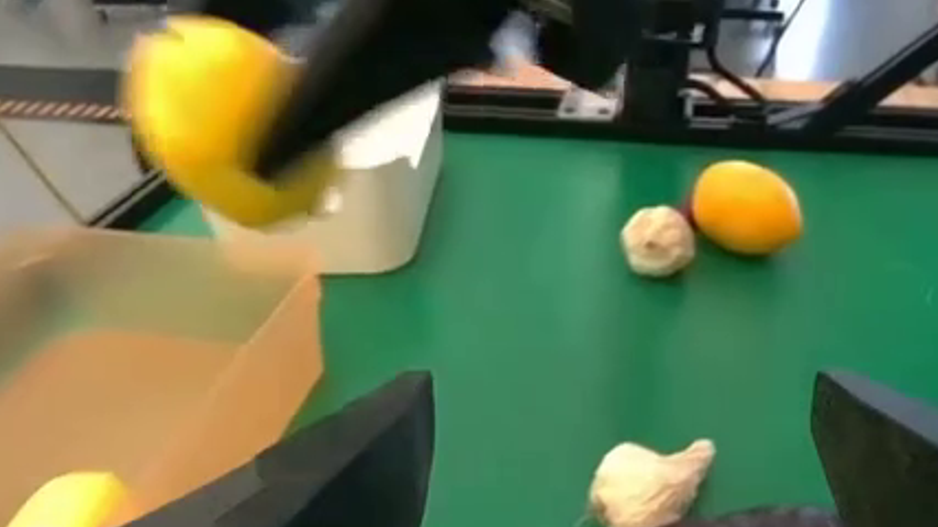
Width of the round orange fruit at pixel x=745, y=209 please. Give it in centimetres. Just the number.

6.9

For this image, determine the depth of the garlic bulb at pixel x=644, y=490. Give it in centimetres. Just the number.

28.2

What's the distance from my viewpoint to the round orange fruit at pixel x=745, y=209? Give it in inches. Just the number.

17.8

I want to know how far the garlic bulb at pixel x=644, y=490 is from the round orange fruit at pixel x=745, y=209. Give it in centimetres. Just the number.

23.2

